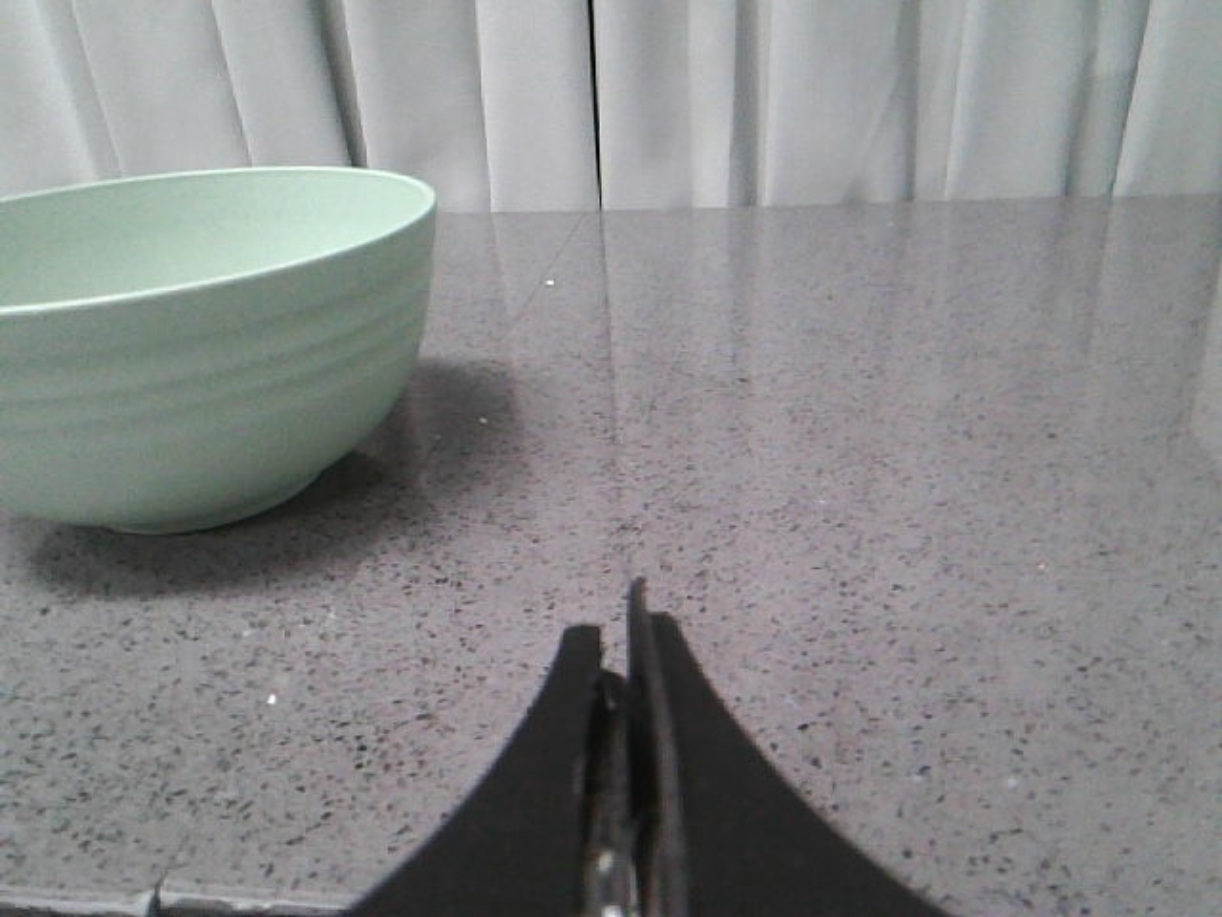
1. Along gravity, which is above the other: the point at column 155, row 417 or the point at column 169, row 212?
point at column 169, row 212
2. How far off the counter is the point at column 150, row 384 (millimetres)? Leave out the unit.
72
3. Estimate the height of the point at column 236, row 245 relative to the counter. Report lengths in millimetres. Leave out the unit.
66
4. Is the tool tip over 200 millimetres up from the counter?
No.
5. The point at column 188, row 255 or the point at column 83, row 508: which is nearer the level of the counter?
point at column 83, row 508
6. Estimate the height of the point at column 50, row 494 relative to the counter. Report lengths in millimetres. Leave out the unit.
38
